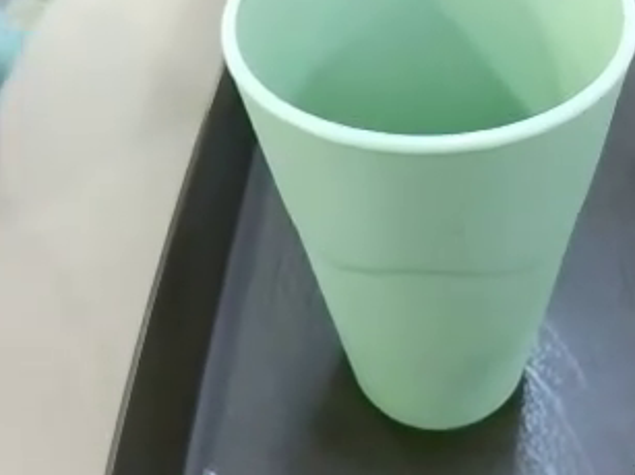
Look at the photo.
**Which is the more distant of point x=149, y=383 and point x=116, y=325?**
point x=116, y=325

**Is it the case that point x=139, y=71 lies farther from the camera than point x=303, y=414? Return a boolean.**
true

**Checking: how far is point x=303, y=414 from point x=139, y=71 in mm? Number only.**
224

